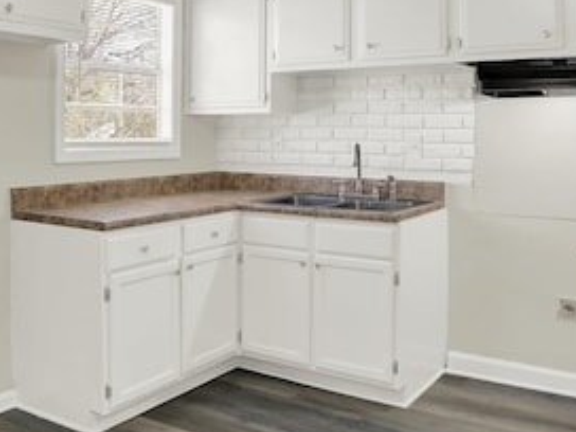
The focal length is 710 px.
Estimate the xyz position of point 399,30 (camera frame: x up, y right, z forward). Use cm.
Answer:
(96, 58, 357)

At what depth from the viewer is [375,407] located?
11.5ft

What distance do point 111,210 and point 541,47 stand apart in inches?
85.9

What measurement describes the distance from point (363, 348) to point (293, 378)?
527 millimetres

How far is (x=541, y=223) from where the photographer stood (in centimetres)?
358

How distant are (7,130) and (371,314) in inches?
77.0

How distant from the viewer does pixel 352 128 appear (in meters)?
4.11

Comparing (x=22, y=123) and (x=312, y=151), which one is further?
(x=312, y=151)

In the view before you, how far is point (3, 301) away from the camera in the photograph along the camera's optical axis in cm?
345

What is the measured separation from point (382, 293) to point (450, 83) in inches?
47.6

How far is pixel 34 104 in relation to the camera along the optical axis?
3.49 meters

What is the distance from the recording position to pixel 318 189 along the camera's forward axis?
425cm

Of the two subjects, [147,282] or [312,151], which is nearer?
[147,282]

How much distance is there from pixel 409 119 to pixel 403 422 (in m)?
1.58

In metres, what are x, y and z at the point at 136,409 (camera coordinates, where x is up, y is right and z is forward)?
(-0.88, -0.70, 3.41)

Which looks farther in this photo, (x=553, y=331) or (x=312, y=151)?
(x=312, y=151)

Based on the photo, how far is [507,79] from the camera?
11.3 feet

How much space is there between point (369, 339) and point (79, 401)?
1349 mm

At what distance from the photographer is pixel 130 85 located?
13.5ft

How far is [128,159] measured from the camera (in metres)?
4.03

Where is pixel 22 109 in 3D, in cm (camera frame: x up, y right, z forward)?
(53, -130, 344)
